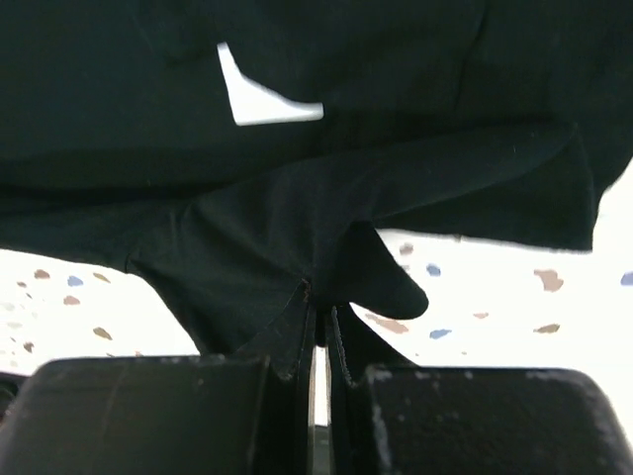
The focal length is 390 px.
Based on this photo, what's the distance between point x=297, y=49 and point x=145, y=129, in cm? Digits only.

10.3

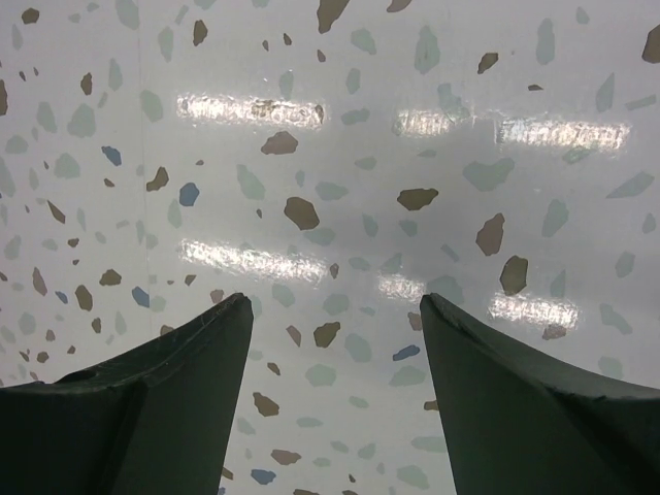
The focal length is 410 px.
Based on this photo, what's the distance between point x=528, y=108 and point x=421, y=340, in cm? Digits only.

12.5

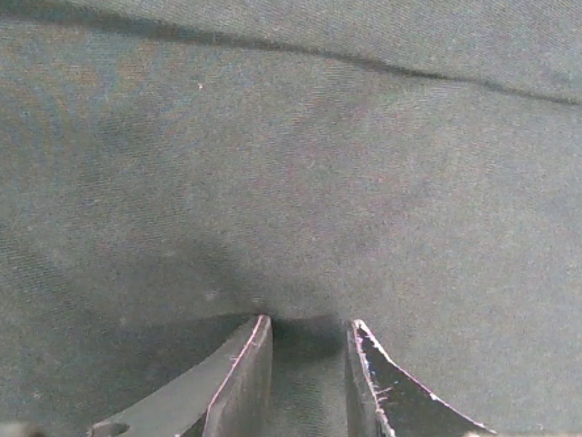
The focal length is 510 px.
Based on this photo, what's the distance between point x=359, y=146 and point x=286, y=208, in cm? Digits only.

3.0

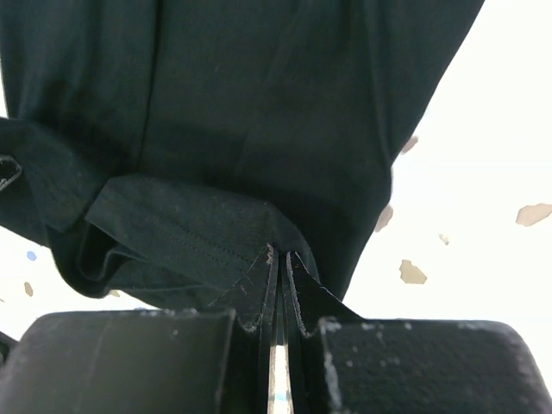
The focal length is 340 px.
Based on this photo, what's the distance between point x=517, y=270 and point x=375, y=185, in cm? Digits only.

8.9

